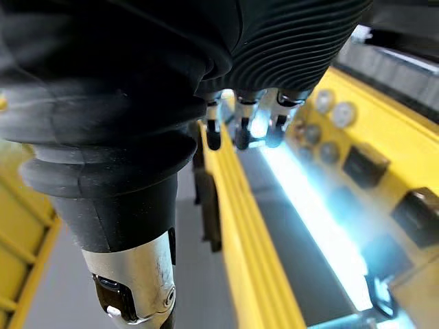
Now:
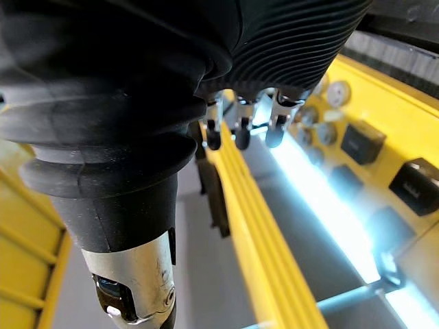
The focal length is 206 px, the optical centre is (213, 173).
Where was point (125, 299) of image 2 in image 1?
on the gripper
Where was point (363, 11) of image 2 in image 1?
on the gripper
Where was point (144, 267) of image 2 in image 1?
on the gripper
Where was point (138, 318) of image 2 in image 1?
on the gripper
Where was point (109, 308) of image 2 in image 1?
on the gripper
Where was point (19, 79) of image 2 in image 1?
on the gripper
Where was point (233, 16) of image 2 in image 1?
on the gripper
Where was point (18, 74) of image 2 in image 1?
on the gripper
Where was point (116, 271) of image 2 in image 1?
on the gripper
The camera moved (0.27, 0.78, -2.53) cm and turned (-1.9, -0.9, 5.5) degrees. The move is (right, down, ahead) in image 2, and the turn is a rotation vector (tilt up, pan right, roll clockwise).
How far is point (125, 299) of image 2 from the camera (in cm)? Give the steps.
Same point in image 1: it moves with the camera, so can't triangulate
Estimated depth ≈ 7.9 cm
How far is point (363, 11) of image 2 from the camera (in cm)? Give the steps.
Same point in image 1: it moves with the camera, so can't triangulate
Estimated depth ≈ 6.7 cm
